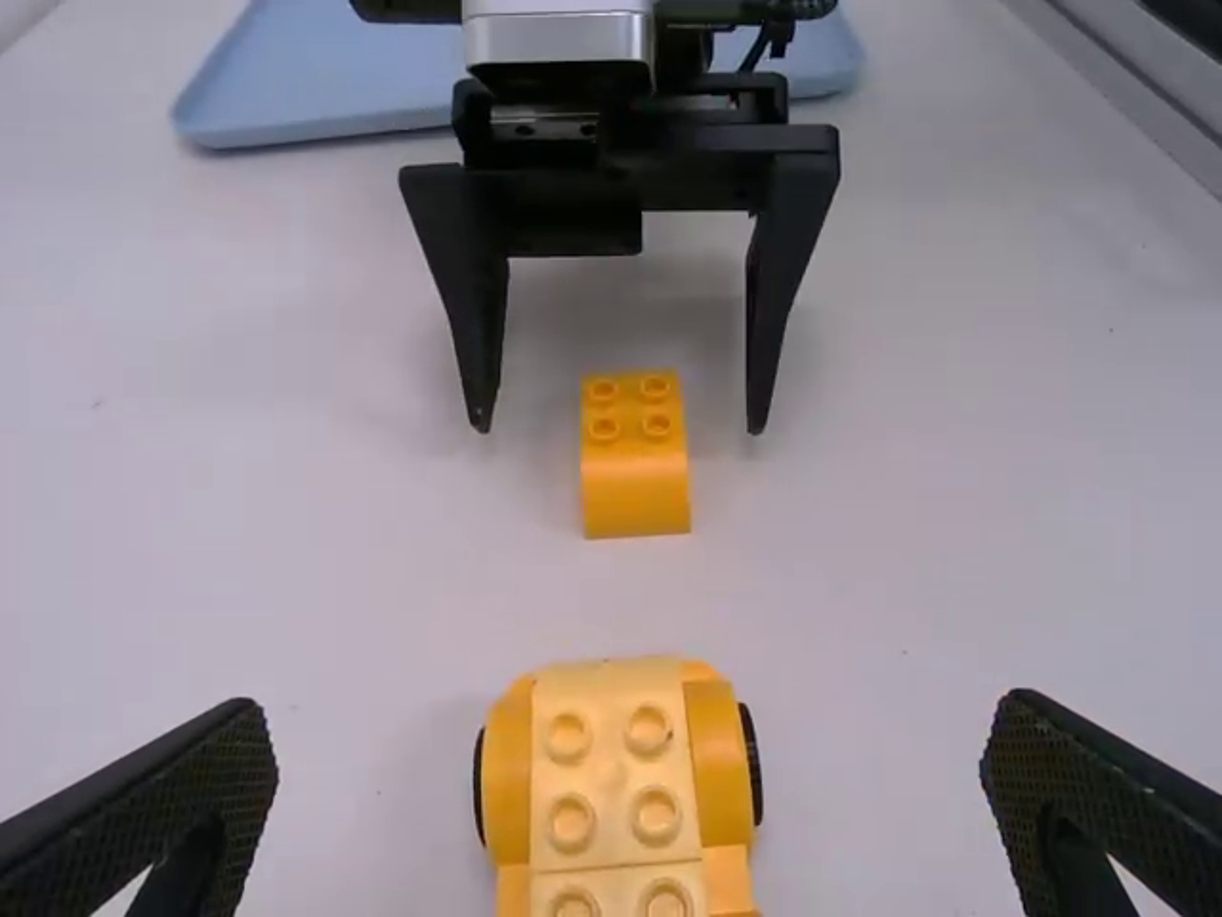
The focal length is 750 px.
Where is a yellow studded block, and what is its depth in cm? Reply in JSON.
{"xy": [634, 438], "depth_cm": 21.9}
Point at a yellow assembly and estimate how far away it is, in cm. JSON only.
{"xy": [617, 765], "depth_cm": 14.4}
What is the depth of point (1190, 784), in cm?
6.7
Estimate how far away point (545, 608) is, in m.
0.211
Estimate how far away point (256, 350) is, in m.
0.291
